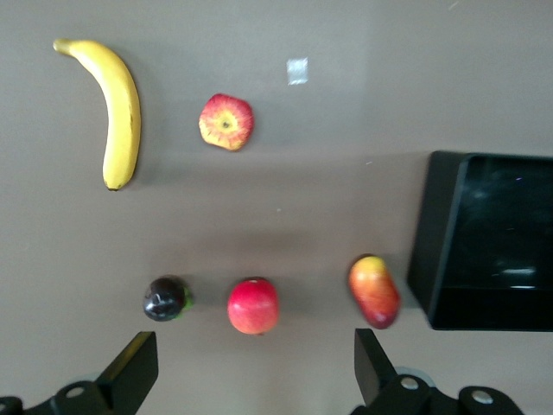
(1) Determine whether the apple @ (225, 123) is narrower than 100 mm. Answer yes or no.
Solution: Yes.
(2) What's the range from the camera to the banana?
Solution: Approximately 403 mm.
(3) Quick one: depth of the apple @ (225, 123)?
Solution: Approximately 399 mm.
